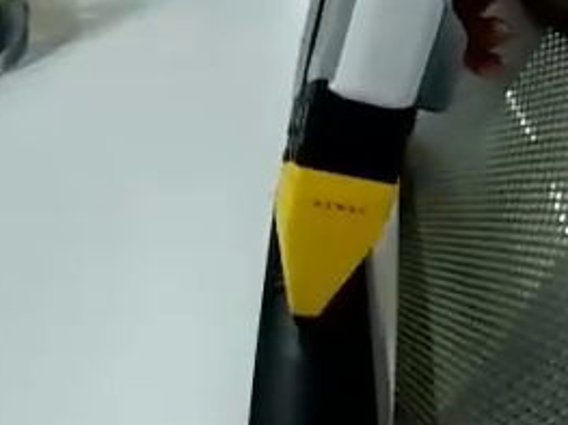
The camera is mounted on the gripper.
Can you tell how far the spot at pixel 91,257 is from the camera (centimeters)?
19.8 centimeters or so.
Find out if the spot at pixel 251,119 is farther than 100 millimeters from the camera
Yes.
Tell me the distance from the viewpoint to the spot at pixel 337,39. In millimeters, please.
The spot at pixel 337,39 sits about 94 millimeters away.
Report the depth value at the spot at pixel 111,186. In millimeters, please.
Its depth is about 240 millimeters.
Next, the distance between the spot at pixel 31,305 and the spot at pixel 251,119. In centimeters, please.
Approximately 17.4 centimeters.
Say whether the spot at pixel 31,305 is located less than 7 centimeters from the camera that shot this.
No.
